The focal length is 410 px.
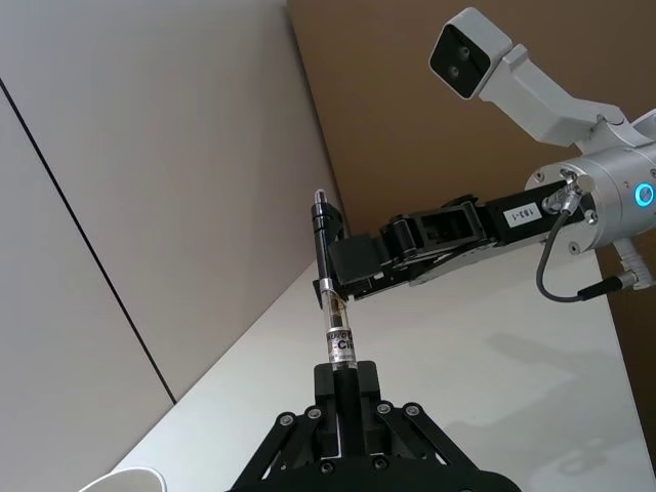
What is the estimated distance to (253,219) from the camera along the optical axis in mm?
705

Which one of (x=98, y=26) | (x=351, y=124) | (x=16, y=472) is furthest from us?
(x=351, y=124)

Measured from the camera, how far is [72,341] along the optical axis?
1.399ft

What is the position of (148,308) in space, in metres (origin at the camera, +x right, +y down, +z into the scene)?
(-0.229, 0.086, 0.509)

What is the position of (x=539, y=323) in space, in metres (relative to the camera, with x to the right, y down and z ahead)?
(0.270, 0.107, 0.515)

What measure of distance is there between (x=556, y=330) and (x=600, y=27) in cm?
46.0

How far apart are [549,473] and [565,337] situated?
0.198 metres

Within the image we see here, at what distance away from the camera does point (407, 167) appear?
836 mm

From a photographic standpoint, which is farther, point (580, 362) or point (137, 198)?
point (137, 198)

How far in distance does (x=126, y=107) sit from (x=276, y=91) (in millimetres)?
350

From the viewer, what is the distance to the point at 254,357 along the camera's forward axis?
57.8cm

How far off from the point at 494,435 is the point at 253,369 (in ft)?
1.020

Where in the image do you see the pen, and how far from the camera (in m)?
(330,309), 0.180 m

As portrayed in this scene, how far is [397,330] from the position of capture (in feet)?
1.856

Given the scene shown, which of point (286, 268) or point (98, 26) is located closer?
point (98, 26)

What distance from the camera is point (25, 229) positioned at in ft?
1.303

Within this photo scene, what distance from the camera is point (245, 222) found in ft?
2.249

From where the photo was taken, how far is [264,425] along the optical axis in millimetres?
446
